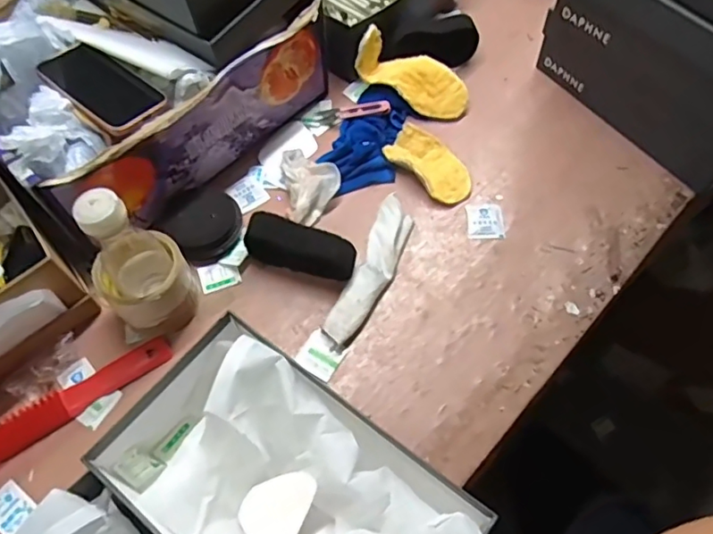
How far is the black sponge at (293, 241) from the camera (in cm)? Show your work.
Opposite edges: (245, 231), (354, 266)
Real span ≈ 13.0 cm
Span in pixels = √((354 − 245)² + (266 − 231)²) = 114 px
Focal length ≈ 560 px
Distance from the camera = focal length × real span ÷ span in pixels = 560 × 13.0 ÷ 114 = 63.9 cm
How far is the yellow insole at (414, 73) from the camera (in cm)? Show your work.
Opposite edges: (358, 48), (467, 108)
Real span ≈ 16.8 cm
Span in pixels = √((467 − 358)² + (108 − 48)²) = 124 px
Distance from the camera = focal length × real span ÷ span in pixels = 560 × 16.8 ÷ 124 = 75.9 cm
